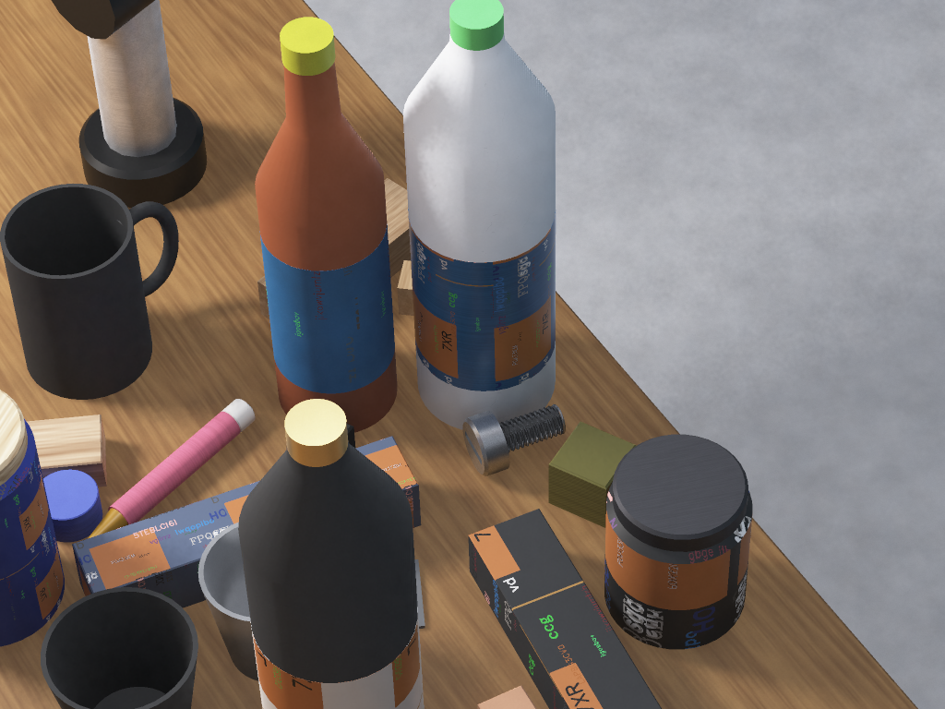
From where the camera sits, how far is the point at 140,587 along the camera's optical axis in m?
1.629

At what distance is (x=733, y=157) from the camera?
3.027 meters

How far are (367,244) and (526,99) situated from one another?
137mm

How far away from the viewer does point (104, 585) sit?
1.622 m

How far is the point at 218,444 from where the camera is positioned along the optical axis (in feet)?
5.671

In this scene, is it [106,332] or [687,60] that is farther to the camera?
[687,60]

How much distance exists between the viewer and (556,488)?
1.691 m

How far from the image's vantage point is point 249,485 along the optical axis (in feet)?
5.478

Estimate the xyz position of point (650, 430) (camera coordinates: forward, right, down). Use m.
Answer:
(1.744, 0.111, 0.048)

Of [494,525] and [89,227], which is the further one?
[89,227]

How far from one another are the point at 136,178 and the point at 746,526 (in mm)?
518

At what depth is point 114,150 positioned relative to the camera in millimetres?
1872

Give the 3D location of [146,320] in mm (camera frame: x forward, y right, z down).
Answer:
(1772, -208, -21)

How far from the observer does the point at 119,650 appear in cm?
159.9

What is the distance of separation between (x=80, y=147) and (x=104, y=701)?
1.431ft

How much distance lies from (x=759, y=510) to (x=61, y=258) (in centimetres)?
108.6

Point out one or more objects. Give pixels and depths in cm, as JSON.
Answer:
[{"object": "bolt", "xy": [508, 436], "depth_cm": 171.1}, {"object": "marker", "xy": [177, 467], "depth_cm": 171.1}]
